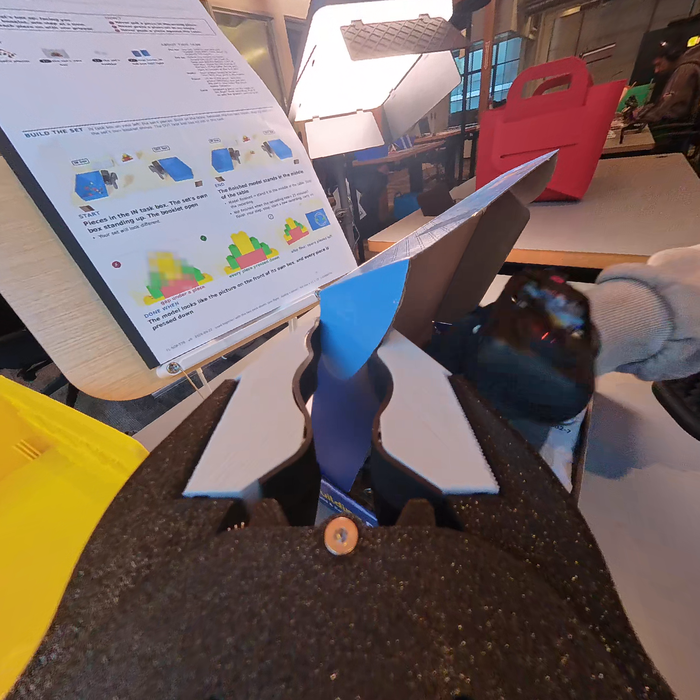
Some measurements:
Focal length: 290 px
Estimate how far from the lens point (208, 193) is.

33.3cm.

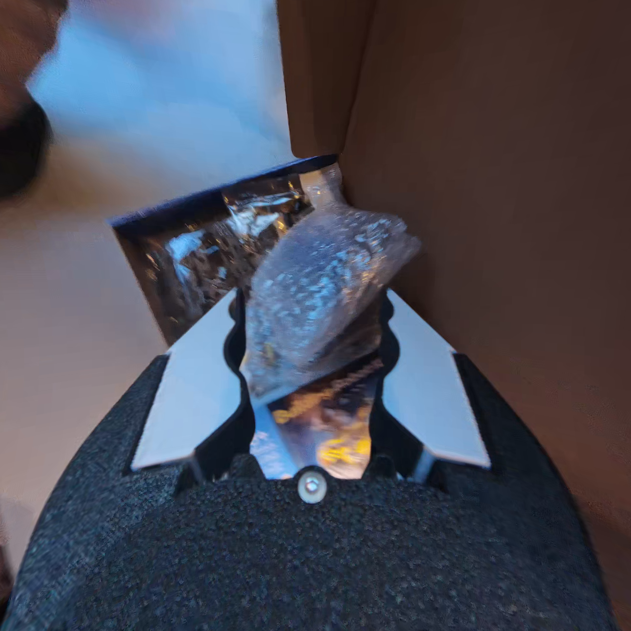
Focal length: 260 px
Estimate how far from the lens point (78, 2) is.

28.9cm.

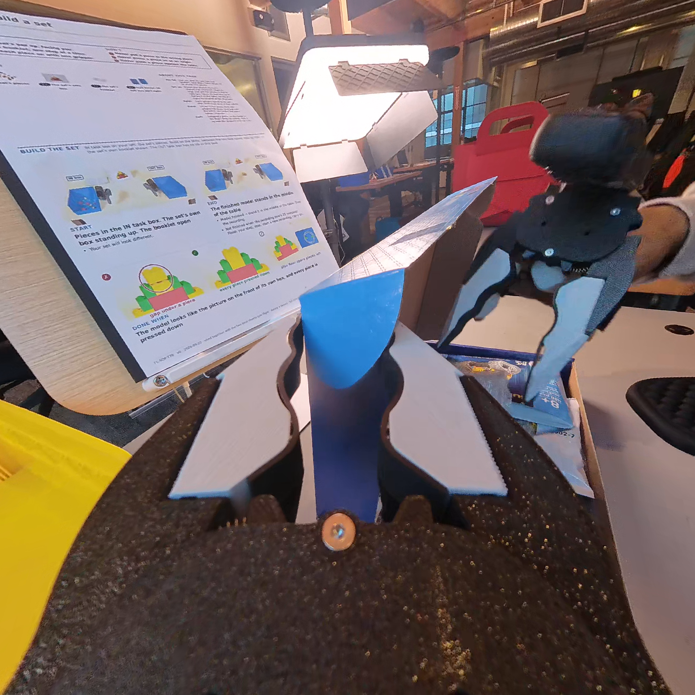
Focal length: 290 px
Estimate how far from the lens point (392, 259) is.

12.8cm.

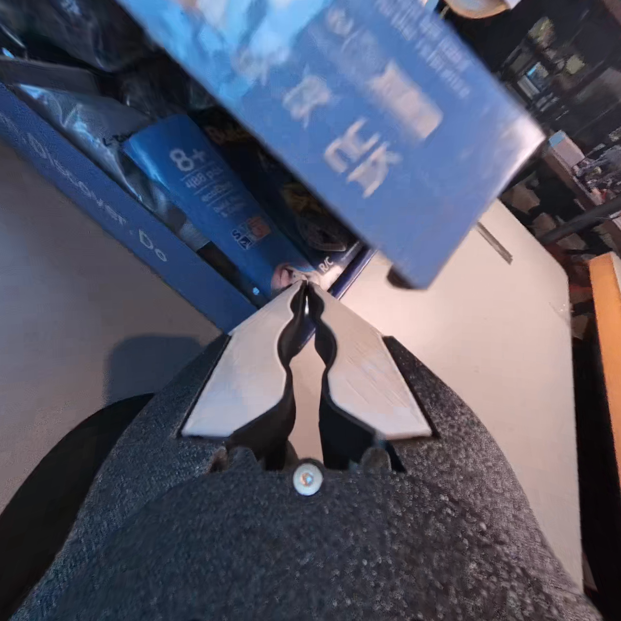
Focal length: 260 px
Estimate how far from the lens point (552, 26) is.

109.4cm.

